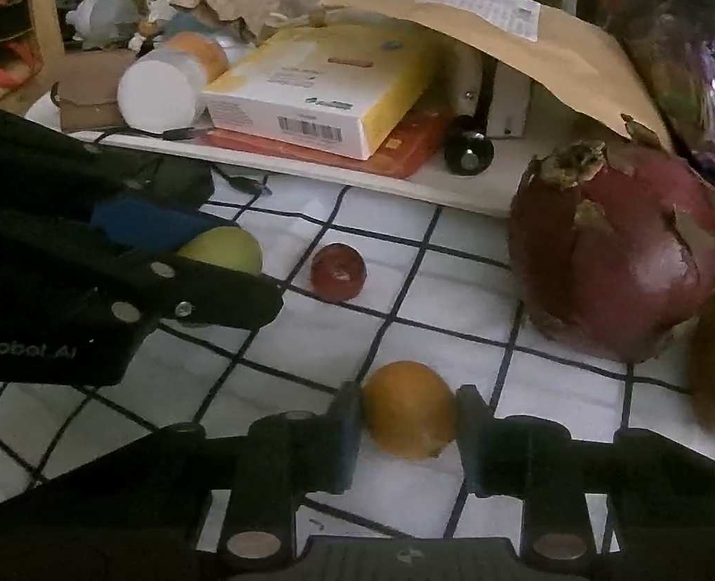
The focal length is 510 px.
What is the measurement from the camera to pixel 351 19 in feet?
0.99

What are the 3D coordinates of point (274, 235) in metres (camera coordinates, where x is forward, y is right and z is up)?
(0.233, -0.038, 0.024)

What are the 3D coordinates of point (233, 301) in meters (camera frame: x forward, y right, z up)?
(0.151, -0.036, -0.003)

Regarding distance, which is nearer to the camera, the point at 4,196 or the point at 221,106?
the point at 4,196

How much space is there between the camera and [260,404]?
0.575 feet

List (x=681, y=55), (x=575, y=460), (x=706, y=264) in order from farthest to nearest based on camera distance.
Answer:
(x=681, y=55), (x=706, y=264), (x=575, y=460)

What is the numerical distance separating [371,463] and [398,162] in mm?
154

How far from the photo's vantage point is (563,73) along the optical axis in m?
0.19

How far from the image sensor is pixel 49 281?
0.317 ft

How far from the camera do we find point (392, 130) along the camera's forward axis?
27.3 cm

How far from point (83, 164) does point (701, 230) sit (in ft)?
0.65

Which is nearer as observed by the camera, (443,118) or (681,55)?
(681,55)

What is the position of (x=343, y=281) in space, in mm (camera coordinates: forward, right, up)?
(198, -5, 3)

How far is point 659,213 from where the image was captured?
133mm

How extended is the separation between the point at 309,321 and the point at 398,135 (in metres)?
0.12

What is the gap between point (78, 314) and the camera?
0.10 meters

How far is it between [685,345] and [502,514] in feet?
0.33

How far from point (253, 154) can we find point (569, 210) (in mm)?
165

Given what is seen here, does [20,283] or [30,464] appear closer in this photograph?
[20,283]

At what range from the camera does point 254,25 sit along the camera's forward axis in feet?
0.96

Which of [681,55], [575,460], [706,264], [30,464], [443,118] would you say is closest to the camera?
[575,460]

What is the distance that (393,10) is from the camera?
192 mm

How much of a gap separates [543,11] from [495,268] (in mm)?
150
